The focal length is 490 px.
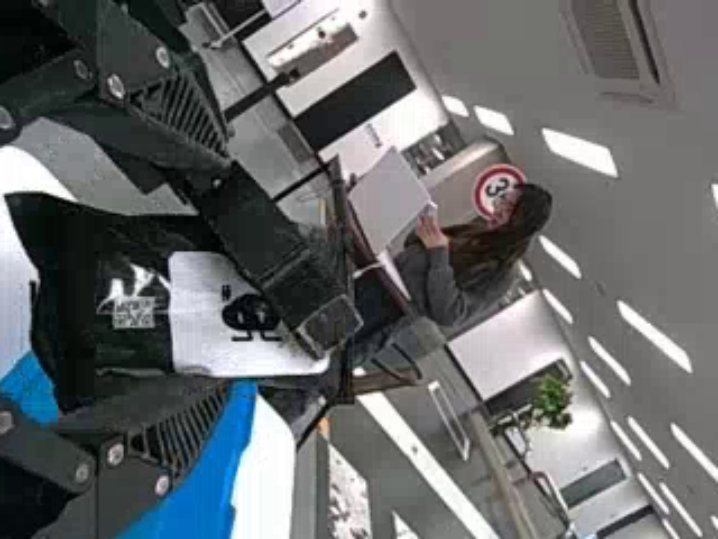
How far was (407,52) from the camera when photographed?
7.55 metres

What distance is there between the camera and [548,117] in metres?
4.48

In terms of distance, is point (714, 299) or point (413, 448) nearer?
point (714, 299)

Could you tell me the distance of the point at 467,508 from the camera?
483.1 cm

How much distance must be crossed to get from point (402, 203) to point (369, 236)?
0.15 m

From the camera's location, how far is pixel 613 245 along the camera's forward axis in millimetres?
4634

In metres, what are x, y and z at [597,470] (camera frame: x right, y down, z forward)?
(4.088, 3.440, 7.995)

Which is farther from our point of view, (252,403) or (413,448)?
(413,448)

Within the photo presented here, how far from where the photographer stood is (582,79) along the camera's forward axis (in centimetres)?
353.0

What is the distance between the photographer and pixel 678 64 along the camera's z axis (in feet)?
8.17

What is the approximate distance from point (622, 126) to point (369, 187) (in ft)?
8.70

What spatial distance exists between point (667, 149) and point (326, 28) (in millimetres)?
5695

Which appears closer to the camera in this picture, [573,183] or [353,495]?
[353,495]

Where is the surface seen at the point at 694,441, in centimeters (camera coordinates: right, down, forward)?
(387.6, 198.9, 530.2)

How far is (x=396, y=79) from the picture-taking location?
7553 mm

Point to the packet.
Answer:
(111, 288)

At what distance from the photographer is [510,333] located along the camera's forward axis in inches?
337.15

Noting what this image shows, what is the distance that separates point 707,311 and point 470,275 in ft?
9.46
